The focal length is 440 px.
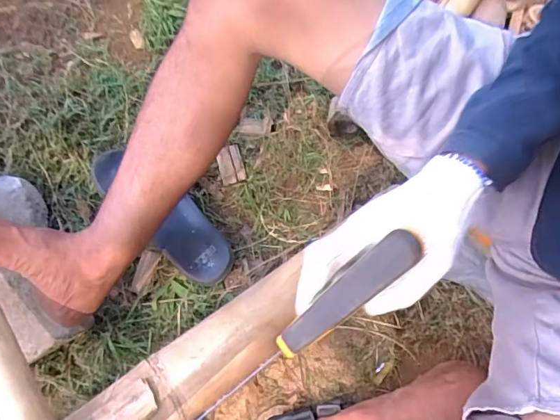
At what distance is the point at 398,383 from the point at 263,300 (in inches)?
9.71

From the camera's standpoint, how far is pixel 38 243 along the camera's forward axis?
497mm

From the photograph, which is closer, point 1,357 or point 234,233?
point 1,357

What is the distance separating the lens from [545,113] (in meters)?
0.35

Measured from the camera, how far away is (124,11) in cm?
77.1

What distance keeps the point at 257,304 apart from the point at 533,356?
0.991 ft

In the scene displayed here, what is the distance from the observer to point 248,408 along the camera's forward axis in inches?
24.21

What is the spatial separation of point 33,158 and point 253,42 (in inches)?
17.49

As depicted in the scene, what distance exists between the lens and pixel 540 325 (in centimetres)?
39.6

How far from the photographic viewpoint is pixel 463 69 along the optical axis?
45.9 cm

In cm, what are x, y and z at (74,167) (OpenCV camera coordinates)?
(-33.9, -7.0, 70.7)

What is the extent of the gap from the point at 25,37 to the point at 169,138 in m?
0.45

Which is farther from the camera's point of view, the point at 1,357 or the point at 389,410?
the point at 389,410

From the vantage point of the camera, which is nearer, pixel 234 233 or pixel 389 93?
pixel 389 93

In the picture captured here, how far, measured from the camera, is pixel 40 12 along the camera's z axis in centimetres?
73.4

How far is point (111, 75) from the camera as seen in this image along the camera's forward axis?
72.6 centimetres

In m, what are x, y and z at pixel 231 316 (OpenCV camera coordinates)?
(-0.062, 0.134, 0.552)

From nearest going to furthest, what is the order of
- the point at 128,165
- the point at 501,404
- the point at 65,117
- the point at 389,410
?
the point at 501,404 → the point at 128,165 → the point at 389,410 → the point at 65,117

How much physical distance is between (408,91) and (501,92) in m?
0.10

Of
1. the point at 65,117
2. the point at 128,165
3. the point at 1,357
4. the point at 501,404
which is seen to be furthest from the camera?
the point at 65,117

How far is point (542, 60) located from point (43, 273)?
0.55 metres

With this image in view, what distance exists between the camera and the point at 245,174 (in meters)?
0.75

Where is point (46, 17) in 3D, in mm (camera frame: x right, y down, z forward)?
(-401, -331, 735)
